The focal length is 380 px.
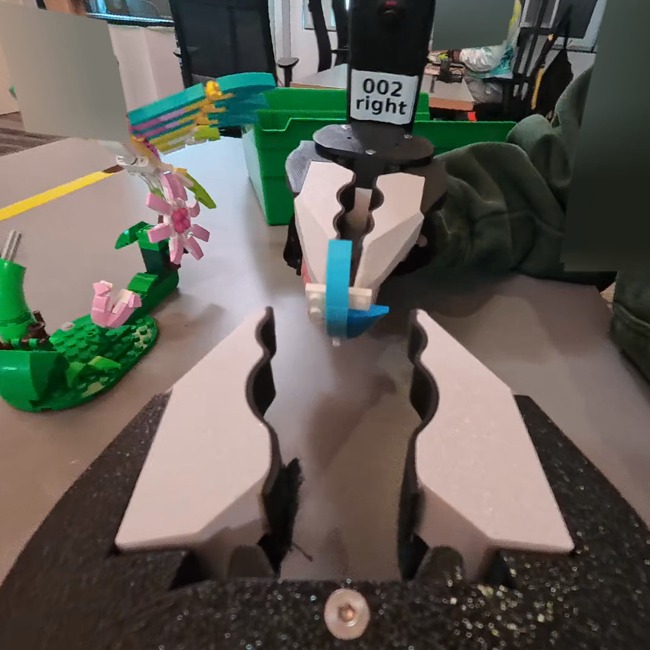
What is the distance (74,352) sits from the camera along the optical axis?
0.760 ft

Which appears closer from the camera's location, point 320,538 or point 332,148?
point 320,538

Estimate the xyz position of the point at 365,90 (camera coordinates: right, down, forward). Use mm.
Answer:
(25, -141, 240)

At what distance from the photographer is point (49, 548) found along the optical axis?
60 millimetres

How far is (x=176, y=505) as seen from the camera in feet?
0.217

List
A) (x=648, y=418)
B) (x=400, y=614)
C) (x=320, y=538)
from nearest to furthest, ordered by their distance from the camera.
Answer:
(x=400, y=614), (x=320, y=538), (x=648, y=418)

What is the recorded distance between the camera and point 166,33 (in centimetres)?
391.0

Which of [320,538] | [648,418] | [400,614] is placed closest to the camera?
[400,614]

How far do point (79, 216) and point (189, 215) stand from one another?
20.2 cm

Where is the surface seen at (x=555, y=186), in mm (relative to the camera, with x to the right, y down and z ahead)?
(197, -116, 323)

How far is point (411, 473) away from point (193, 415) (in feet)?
0.162

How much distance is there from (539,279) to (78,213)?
1.564ft

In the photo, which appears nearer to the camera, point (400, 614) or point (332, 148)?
point (400, 614)

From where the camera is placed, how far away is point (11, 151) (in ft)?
9.825

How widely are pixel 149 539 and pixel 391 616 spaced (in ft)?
0.131

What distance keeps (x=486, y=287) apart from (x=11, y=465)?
0.346 metres

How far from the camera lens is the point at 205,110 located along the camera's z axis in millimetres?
238

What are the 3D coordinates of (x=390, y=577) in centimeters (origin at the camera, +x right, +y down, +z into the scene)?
(2.7, 10.3, 14.6)

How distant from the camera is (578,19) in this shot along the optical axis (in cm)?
401.9

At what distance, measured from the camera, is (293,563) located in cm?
15.0

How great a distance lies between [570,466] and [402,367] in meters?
0.178

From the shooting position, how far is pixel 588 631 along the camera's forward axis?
0.047m
